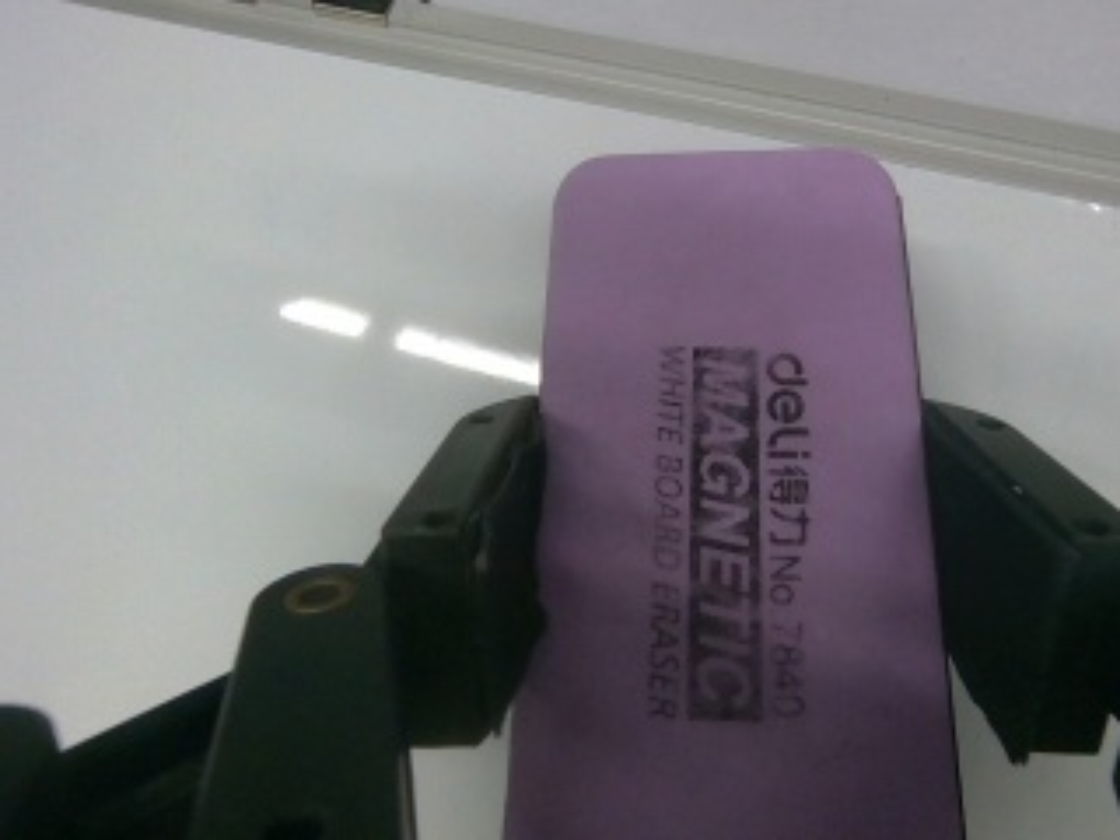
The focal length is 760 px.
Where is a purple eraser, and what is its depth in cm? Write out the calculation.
Pixel: (729, 715)
Opposite edges: (547, 495), (925, 495)
Apparent span = 925 - 547 = 378 px
Physical span ≈ 4.2 cm
Depth = focal length · physical span / apparent span = 760 · 4.2 / 378 = 8.4 cm
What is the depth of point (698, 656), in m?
0.080
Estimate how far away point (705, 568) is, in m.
0.082
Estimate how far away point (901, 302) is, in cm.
8.9
